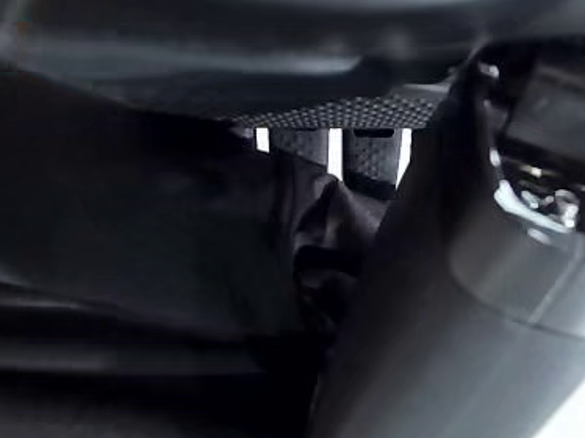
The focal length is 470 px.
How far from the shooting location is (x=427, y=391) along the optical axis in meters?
0.063

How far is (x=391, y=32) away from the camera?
50 mm

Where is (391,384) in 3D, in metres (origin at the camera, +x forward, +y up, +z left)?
(0.066, -0.023, -0.014)

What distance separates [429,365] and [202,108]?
0.165 feet

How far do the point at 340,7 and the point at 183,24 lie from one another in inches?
0.65

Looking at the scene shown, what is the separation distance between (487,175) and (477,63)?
0.018m

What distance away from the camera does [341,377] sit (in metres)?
0.074

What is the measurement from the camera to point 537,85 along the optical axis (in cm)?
5.3

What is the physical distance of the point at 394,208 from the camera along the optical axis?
0.067 meters

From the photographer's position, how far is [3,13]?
5.5 centimetres

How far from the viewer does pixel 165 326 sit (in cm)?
8.7

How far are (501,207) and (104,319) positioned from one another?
0.069 meters

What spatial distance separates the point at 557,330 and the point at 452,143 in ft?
0.084

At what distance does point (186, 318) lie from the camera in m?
0.087

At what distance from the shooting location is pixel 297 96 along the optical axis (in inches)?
2.70

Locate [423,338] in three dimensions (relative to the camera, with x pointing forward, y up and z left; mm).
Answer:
(60, -16, -17)

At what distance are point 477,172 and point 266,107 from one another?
36 millimetres

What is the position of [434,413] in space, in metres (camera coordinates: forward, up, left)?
(0.065, -0.027, -0.020)
